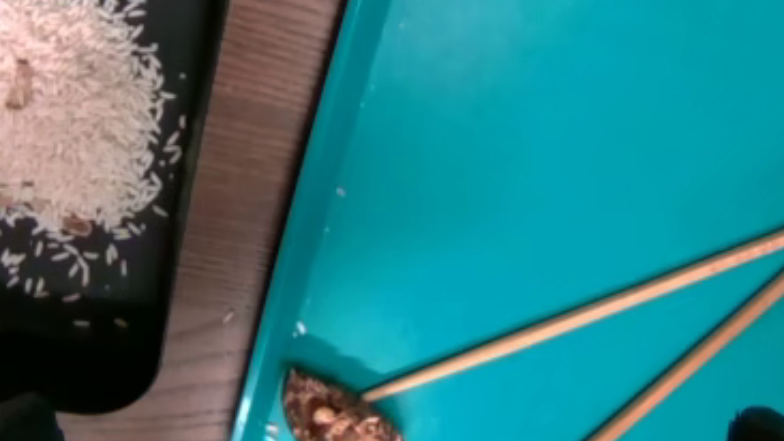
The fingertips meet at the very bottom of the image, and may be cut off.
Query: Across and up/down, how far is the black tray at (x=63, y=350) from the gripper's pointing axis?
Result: left: 136 mm, down: 112 mm
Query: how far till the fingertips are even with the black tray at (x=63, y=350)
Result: 154 mm
